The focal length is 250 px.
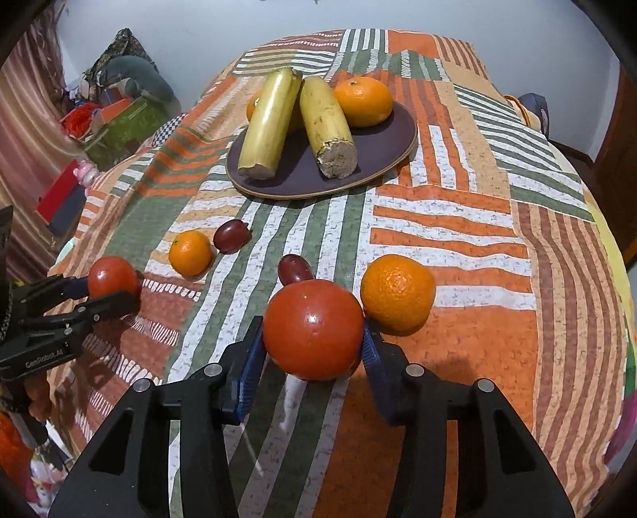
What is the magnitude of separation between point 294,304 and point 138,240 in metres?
0.218

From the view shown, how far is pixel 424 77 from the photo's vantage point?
289mm

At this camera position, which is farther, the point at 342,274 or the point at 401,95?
the point at 401,95

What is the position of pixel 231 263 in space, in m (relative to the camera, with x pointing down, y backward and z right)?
(-0.001, -0.166, -0.055)

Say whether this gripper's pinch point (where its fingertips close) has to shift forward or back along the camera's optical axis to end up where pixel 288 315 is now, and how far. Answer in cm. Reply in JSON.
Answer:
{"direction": "back", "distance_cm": 3.3}

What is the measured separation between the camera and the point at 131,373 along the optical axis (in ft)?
0.397

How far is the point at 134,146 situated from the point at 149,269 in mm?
1075

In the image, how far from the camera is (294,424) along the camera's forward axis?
94 millimetres

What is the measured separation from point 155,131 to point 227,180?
1.485m

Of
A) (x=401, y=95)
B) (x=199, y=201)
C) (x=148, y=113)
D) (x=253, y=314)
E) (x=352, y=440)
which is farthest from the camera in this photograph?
(x=148, y=113)

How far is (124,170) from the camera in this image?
0.965ft

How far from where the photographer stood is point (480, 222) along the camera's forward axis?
14.6cm

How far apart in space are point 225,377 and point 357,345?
2.10 inches

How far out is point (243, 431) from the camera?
95 millimetres

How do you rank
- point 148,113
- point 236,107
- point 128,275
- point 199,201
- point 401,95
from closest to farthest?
point 128,275 → point 199,201 → point 401,95 → point 236,107 → point 148,113

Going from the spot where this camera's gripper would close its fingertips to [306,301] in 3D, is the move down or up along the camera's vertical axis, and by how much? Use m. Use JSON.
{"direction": "up", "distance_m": 0.022}

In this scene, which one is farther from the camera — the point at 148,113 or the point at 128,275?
the point at 148,113

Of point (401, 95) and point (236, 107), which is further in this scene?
point (236, 107)

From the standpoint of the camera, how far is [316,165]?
20.1 centimetres

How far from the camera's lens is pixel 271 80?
175 mm

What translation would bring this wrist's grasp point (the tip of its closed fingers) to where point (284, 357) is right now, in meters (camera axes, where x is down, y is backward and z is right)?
(0.001, 0.035, -0.012)

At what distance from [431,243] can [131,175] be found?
1.326 ft

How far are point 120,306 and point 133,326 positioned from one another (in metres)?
0.020

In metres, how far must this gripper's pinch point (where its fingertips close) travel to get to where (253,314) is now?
0.037

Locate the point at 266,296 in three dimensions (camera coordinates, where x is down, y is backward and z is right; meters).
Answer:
(0.019, -0.145, -0.026)

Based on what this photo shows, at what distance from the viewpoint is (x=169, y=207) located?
23.5 cm

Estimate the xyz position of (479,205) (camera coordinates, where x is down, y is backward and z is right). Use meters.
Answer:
(-0.045, -0.150, 0.127)
